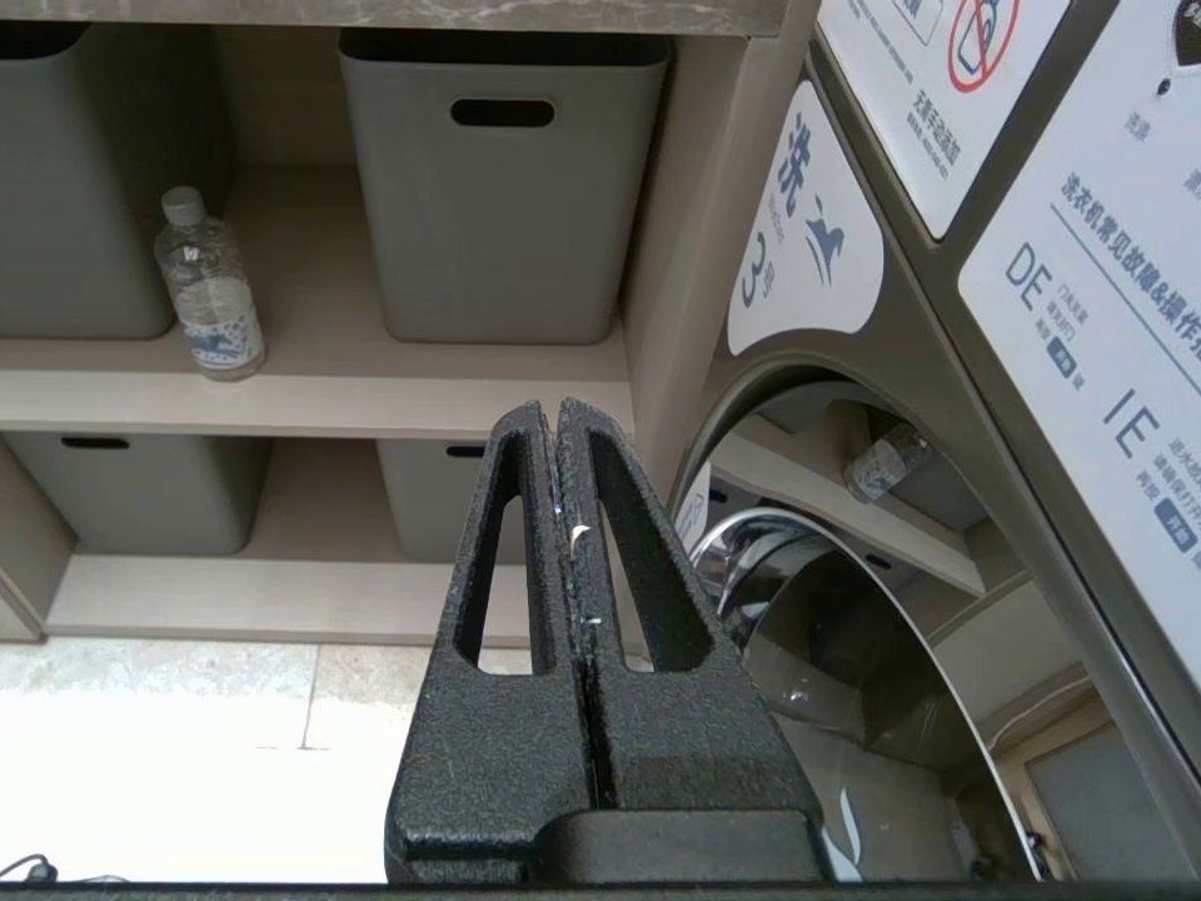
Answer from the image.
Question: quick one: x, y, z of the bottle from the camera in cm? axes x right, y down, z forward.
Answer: (-25.4, -18.2, 70.3)

